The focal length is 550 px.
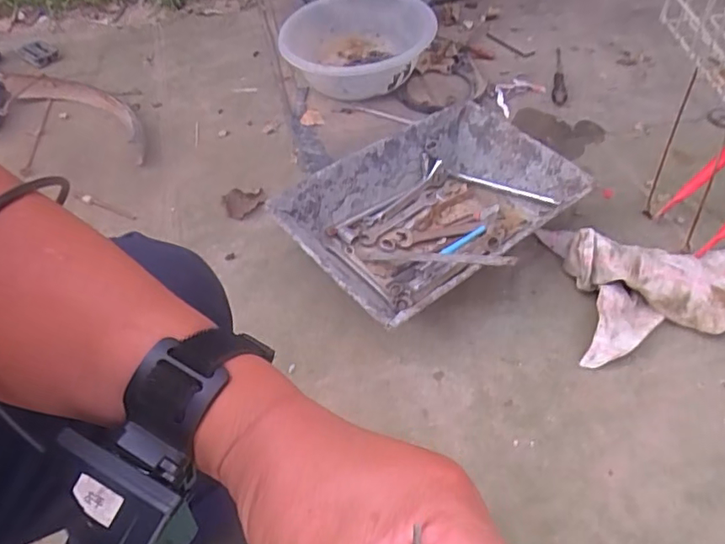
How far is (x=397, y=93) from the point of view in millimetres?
1204

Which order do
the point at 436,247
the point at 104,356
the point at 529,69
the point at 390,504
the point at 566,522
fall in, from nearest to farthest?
the point at 390,504
the point at 104,356
the point at 566,522
the point at 436,247
the point at 529,69

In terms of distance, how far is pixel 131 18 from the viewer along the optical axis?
1.477 m

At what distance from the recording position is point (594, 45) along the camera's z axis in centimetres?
123.1

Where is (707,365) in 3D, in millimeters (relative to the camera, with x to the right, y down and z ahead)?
(497, 134, 803)

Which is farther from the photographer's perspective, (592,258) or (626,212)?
(626,212)

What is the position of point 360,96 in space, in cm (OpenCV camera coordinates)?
(-0.4, -37.1, 116.2)

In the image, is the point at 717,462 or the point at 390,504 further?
the point at 717,462

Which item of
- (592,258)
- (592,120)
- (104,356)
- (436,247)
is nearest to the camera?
(104,356)

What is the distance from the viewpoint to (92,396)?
0.245m

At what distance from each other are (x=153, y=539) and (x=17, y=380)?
10.4cm

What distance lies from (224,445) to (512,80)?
1.100m

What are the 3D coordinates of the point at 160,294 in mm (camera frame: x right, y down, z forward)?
(-100, 11, 267)

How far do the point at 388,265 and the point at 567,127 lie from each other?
48.6 cm

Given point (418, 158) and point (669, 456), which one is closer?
point (669, 456)

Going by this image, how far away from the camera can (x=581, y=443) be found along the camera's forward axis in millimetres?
734

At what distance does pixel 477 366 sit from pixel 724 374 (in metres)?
0.349

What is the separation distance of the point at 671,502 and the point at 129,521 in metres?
0.689

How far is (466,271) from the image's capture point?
79.5cm

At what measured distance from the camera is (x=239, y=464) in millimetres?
216

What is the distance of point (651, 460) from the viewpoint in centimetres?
71.7

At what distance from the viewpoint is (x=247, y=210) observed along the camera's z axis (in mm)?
1013

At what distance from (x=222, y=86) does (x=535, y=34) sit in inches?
29.04
